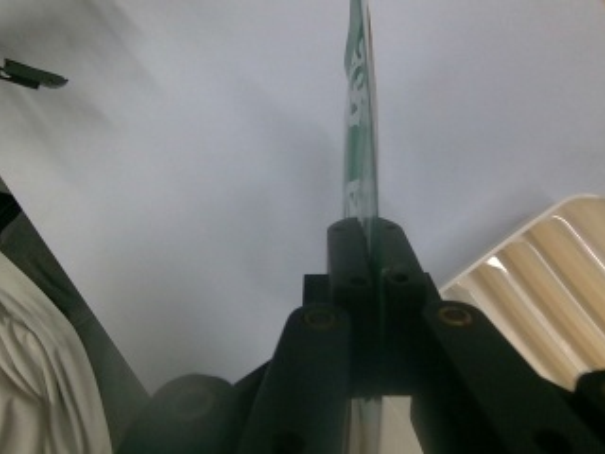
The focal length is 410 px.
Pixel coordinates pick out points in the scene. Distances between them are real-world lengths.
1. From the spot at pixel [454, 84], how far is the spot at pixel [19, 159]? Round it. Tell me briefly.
Around 0.40 m, point to point.
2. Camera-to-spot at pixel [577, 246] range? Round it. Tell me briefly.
Depth: 0.27 m.
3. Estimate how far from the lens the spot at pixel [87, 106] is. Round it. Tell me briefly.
Close to 0.38 m.
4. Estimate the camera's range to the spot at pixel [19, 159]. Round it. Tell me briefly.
About 0.40 m from the camera.
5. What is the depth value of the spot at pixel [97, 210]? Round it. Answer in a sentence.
The spot at pixel [97, 210] sits about 0.38 m away.
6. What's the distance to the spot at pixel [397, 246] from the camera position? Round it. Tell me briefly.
Maybe 0.10 m.
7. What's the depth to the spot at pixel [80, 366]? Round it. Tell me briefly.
Depth: 0.49 m.
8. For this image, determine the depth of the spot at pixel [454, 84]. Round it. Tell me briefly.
Roughly 0.33 m.
